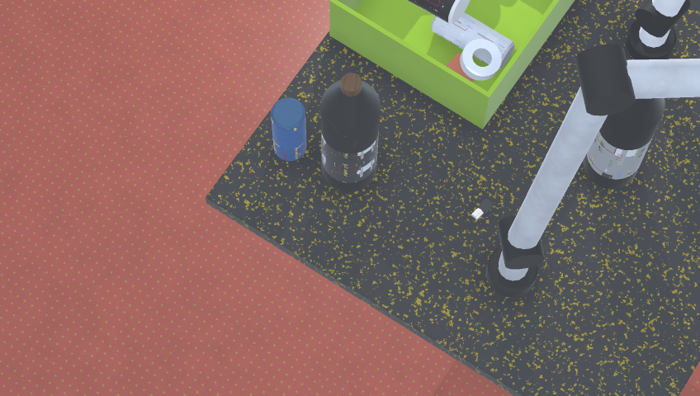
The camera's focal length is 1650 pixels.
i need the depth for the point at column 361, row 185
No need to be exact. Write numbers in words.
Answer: Two hundred sixty-one centimetres.
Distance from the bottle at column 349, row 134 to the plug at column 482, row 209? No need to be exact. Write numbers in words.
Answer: Thirty centimetres.
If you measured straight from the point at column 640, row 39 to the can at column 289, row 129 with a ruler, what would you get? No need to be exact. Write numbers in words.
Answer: Sixty-one centimetres.
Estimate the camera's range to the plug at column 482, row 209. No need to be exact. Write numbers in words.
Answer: Two hundred sixty centimetres.
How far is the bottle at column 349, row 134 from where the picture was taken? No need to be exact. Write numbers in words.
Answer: Two hundred forty-two centimetres.
